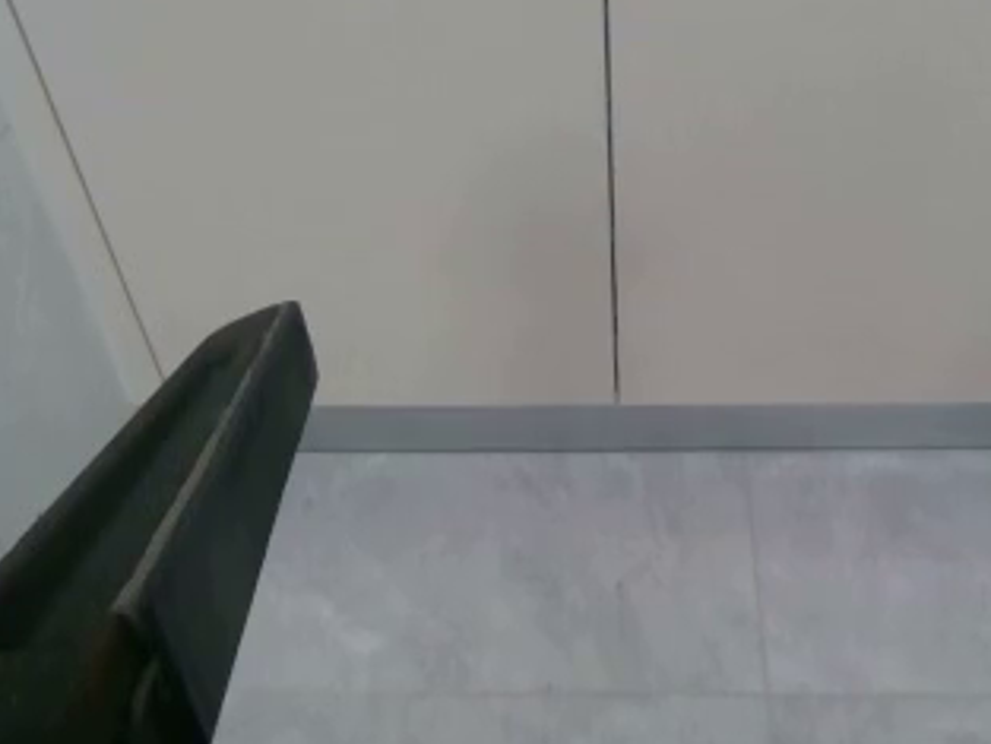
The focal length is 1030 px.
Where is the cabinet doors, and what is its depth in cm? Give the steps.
Position in the image: (593, 80)
Edges: (55, 98), (603, 98)
Span in the image = 603 − 55 = 548 px
True span ≈ 40.0 cm
Depth = focal length × true span ÷ span in the image = 1030 × 40.0 ÷ 548 = 75.2 cm
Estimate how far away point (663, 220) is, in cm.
82.1
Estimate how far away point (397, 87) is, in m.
0.741
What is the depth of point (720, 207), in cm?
81.2
